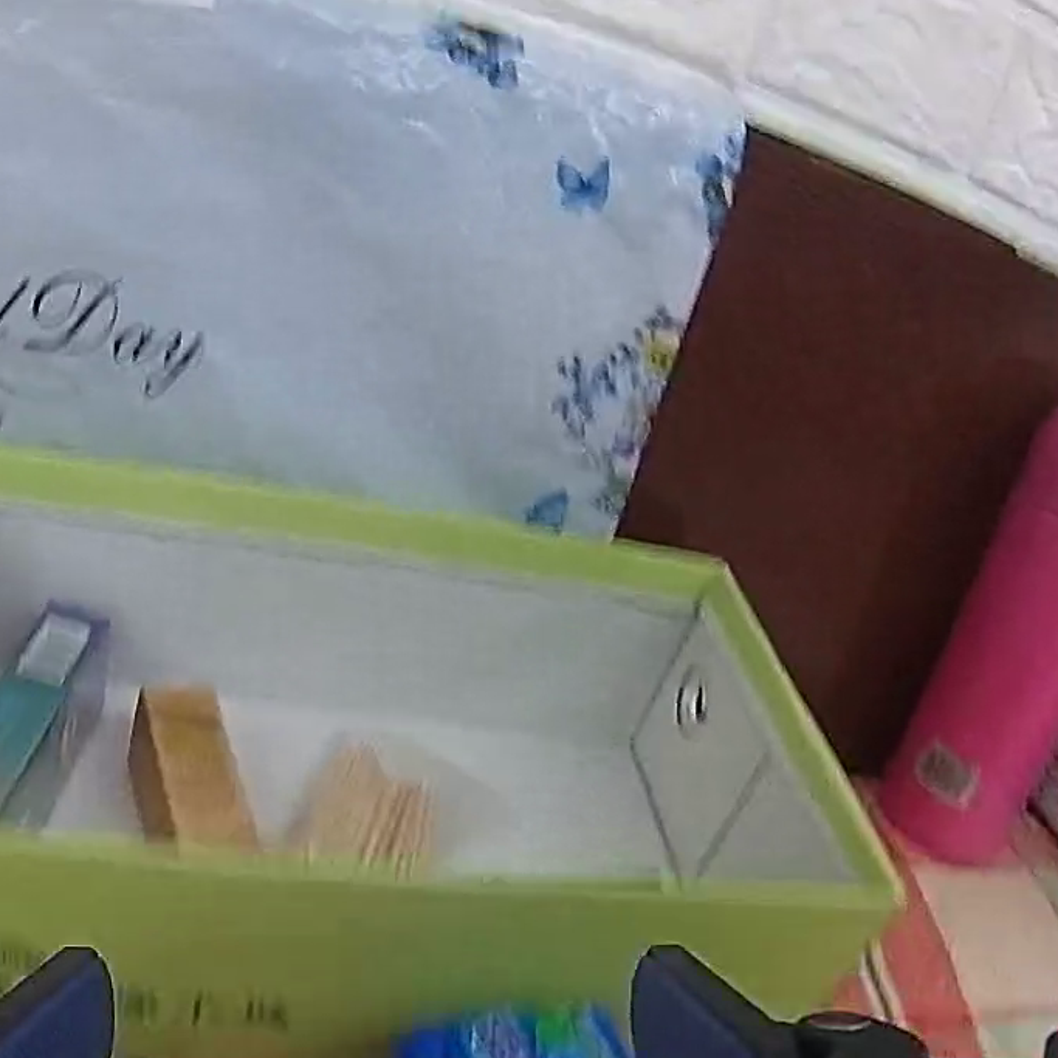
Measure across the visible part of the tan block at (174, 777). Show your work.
Real size: about 3.1 cm
Endpoints: (137, 789), (235, 760)
Size in the image = sqrt((235 - 137)^2 + (789 - 760)^2) = 102 px
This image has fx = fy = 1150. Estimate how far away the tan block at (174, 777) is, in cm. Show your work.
Distance = focal length * real size / size in the image = 1150 * 3.1 / 102 = 35.0 cm
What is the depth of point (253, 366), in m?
0.35
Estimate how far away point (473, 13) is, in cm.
31.3
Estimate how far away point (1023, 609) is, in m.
0.40
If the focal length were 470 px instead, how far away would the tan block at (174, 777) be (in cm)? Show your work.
Distance = focal length * real size / size in the image = 470 * 3.1 / 102 = 14.3 cm
